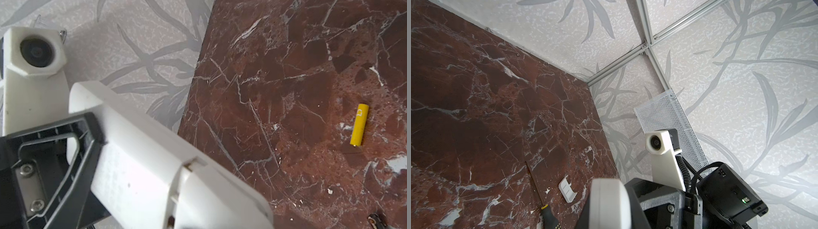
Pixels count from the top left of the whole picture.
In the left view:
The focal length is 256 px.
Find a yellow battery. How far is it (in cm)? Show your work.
Position in the image: (359, 124)
Opposite edges: (355, 146), (364, 104)
Apparent size = √((364 - 355)² + (146 - 104)²) = 43 px
Actual size ≈ 4.4 cm
Distance from the camera = focal length · actual size / apparent size = 256 · 4.4 / 43 = 26.2 cm
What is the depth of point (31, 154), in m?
0.15
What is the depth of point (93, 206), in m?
0.15
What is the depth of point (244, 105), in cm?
47.6
